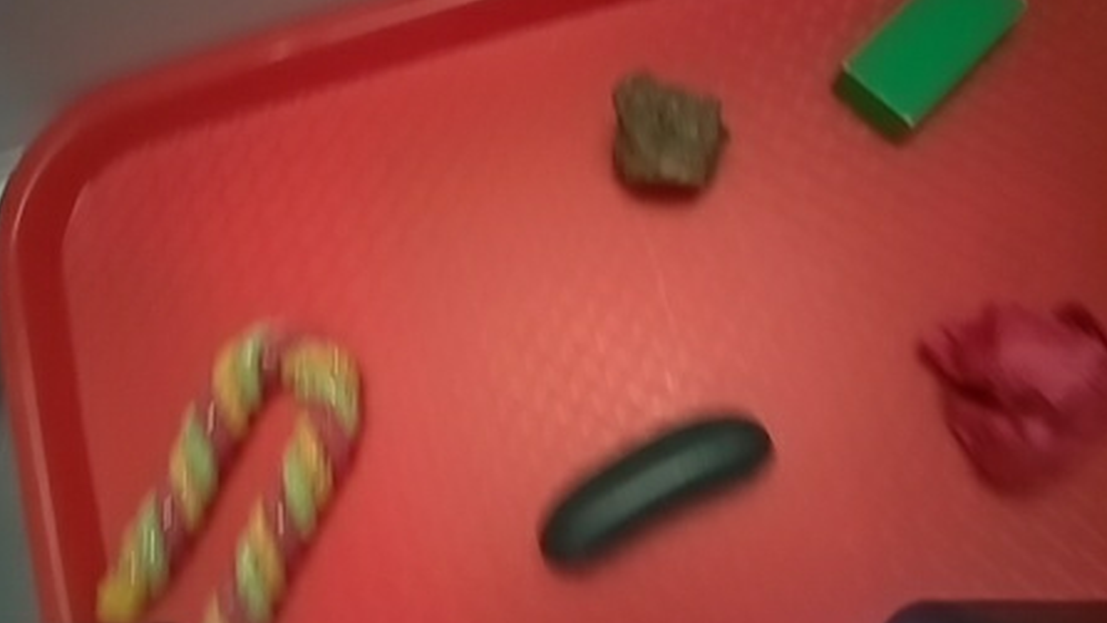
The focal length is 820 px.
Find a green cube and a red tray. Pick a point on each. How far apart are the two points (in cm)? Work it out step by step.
Green cube: at (966, 11), depth ≈ 25.5 cm
Red tray: at (380, 174), depth ≈ 27.7 cm
Difference across the image ≈ 19.8 cm
Depth difference = 27.7 - 25.5 = 2.2 cm
Straight-line distance = √(difference across the image² + depth difference²) = √(19.8² + 2.2²) = 19.9 cm
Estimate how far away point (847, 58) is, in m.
0.27
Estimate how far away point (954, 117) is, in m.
0.26
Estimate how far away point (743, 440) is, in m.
0.24
